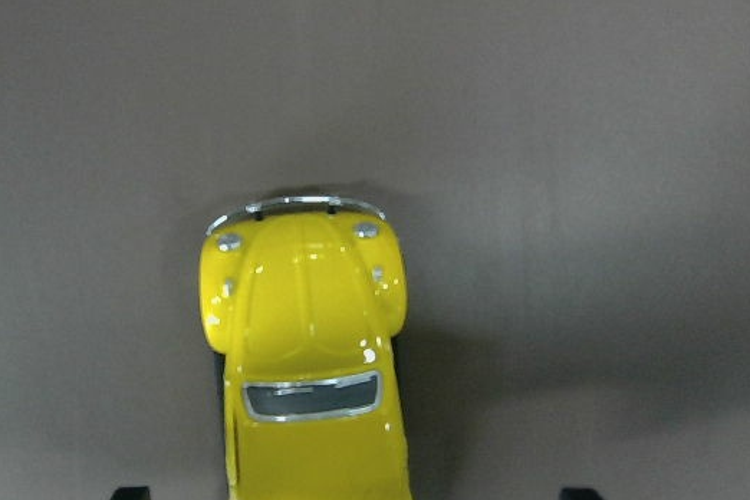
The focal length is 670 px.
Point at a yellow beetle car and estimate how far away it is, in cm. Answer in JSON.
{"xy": [302, 279], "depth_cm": 14.0}
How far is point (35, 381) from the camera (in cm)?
17.2
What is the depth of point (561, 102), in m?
0.17
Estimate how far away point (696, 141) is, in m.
0.17
